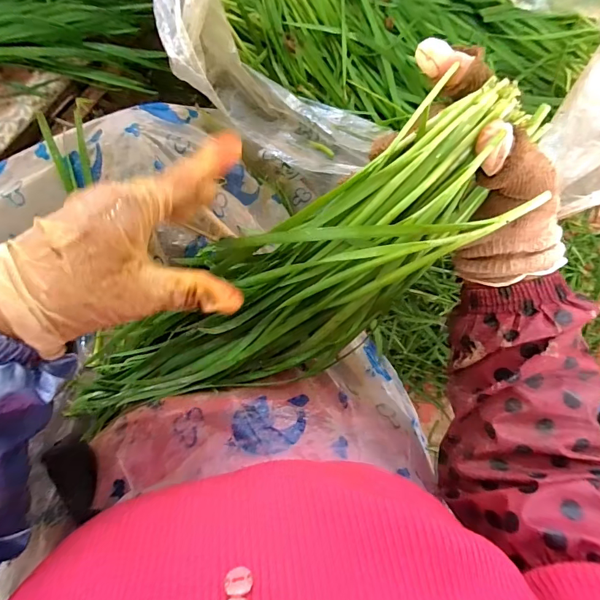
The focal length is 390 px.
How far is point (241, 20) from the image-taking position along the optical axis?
0.42m

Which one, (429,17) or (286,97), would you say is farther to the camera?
(429,17)

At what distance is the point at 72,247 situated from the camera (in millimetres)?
182

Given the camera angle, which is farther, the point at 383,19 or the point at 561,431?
the point at 383,19

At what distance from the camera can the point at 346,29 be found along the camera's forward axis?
441mm

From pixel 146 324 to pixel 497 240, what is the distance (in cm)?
28.8

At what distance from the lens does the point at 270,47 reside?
0.43 m

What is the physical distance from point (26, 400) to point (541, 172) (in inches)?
11.42

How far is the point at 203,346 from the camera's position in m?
0.32

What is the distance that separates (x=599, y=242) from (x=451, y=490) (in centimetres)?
72.4

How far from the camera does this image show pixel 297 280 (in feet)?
0.88

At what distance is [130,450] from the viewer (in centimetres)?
28.2

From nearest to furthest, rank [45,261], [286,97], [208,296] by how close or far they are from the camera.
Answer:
[45,261] → [208,296] → [286,97]

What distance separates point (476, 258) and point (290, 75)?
31.3 centimetres

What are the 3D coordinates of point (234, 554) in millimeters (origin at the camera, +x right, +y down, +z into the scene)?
(-32, 124, 191)

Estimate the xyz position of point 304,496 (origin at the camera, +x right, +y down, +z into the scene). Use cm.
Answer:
(0.3, 10.7, 21.3)

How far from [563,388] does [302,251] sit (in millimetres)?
202

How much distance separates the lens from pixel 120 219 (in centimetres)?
19.1

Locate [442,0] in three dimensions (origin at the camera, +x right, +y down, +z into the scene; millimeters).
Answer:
(170, -357, 468)

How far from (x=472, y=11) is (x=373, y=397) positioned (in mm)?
480

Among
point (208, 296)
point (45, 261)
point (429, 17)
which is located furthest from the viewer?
point (429, 17)

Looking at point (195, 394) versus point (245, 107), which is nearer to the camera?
point (195, 394)

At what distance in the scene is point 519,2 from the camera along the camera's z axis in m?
0.45
